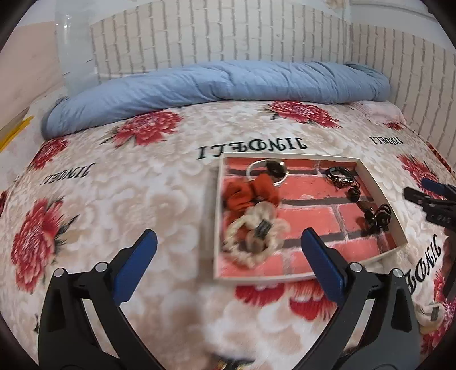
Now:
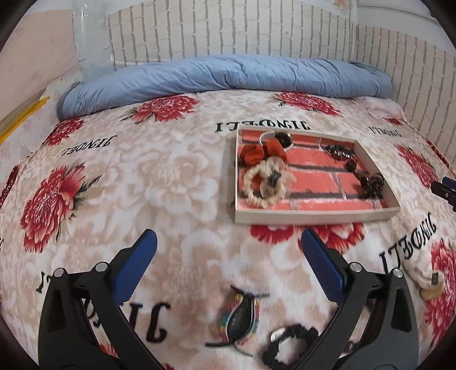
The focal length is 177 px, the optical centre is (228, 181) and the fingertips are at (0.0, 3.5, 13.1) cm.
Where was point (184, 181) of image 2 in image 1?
[161, 228]
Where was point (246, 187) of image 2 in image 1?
[229, 243]
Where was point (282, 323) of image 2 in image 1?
out of view
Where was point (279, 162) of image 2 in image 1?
[270, 208]
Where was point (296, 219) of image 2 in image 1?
[287, 280]
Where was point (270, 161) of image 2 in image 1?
[259, 208]
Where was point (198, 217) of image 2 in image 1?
[177, 275]
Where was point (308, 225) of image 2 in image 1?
[303, 280]
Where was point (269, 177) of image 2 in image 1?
[257, 228]
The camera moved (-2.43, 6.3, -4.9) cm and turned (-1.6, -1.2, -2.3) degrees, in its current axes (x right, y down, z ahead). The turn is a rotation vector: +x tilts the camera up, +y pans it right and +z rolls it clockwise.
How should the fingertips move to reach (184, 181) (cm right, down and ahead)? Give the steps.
Match in image 1: (161, 228)
Lens distortion: too large to triangulate
Depth by eye ≈ 30.9 cm
Right of the camera = (x - centre x) · depth / focal length = (184 - 228) · 30.9 / 177 = -7.7 cm
Down from the camera = (y - centre y) · depth / focal length = (181 - 181) · 30.9 / 177 = 0.0 cm
From the fingertips = (right, down, depth) - fingertips = (-7.7, 0.0, 30.9) - (0.0, 3.5, 13.1) = (-7.7, -3.5, 17.8) cm
Between the fingers? no
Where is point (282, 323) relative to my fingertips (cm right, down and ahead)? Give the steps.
Match in image 1: out of view, so can't triangulate
Depth by eye ≈ 14.6 cm
Right of the camera ≈ 6.2 cm
Down from the camera ≈ 16.4 cm
From the fingertips = (right, down, depth) - fingertips = (6.2, 16.4, 14.6) - (0.0, 3.5, 13.1) = (6.2, 12.9, 1.5) cm
Between the fingers? no
